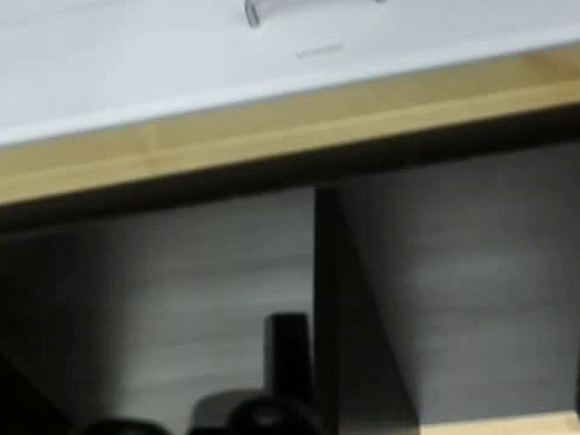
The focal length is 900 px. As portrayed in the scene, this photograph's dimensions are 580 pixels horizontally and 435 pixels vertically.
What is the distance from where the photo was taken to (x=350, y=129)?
66.3cm

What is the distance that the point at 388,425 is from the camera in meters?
0.718

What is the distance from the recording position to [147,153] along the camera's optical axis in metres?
0.690

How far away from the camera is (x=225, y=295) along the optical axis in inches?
29.90

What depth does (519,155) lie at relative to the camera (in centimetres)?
62.3

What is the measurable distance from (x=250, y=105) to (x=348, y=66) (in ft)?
0.260

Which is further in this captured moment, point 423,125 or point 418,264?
point 418,264

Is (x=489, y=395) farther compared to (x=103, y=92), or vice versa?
(x=489, y=395)

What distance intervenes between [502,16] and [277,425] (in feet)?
1.987

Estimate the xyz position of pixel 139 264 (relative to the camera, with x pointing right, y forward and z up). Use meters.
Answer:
(-0.122, 0.728, -0.038)

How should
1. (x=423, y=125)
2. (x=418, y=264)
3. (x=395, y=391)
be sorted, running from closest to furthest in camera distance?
1. (x=423, y=125)
2. (x=418, y=264)
3. (x=395, y=391)

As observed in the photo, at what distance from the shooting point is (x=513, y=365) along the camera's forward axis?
2.754 feet

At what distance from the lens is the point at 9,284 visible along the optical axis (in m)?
0.752

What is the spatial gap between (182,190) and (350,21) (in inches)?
7.36

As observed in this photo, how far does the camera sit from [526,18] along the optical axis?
0.669m

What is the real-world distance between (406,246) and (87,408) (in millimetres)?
413

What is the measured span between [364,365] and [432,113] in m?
0.190

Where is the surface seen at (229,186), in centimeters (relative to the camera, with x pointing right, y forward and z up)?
(-4.5, 67.2, 2.2)

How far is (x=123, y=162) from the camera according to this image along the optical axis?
69.4 centimetres

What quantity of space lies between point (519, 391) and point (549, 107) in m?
0.347

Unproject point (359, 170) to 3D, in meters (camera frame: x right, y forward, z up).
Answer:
(0.050, 0.648, 0.033)

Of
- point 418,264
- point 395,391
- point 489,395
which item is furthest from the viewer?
point 489,395

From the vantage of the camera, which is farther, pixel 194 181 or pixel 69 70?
pixel 69 70
